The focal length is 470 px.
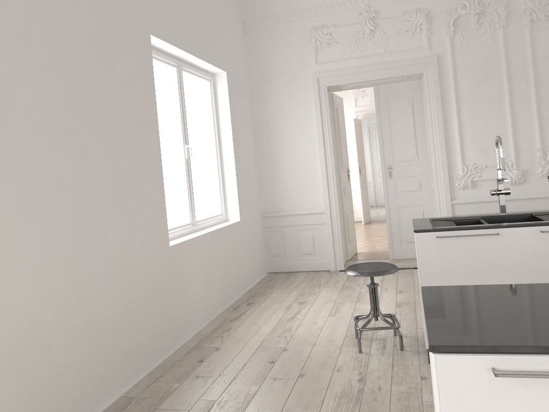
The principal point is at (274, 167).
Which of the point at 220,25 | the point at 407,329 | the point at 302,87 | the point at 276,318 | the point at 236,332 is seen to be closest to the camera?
the point at 407,329

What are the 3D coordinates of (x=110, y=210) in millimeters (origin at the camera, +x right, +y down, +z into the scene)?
(-1108, 286, 3194)

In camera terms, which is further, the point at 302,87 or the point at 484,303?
the point at 302,87

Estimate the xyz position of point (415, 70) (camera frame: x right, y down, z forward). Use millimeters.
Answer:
(1759, -1220, 5901)

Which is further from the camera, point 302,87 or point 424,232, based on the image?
point 302,87

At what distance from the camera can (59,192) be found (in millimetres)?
2748

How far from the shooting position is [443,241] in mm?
3085

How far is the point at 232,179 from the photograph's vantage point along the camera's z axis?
18.5 ft

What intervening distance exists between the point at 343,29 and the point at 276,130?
1575 millimetres

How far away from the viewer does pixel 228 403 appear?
2.84 meters

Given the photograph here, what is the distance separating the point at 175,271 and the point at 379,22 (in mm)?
4009

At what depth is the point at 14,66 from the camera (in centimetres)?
251

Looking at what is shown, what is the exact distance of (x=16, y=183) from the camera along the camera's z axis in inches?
96.4

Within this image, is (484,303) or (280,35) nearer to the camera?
(484,303)

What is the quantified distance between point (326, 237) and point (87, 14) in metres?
4.12

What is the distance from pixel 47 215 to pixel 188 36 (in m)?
2.61

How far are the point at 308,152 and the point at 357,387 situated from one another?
374 centimetres

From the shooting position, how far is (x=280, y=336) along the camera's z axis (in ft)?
12.8

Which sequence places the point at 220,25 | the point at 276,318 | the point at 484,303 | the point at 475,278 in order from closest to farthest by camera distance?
the point at 484,303
the point at 475,278
the point at 276,318
the point at 220,25

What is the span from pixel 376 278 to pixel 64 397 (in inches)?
148

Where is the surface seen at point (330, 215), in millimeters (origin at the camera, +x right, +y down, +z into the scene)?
(733, 626, 6199)

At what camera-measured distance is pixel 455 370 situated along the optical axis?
1150 mm

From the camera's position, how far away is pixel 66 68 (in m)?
2.90
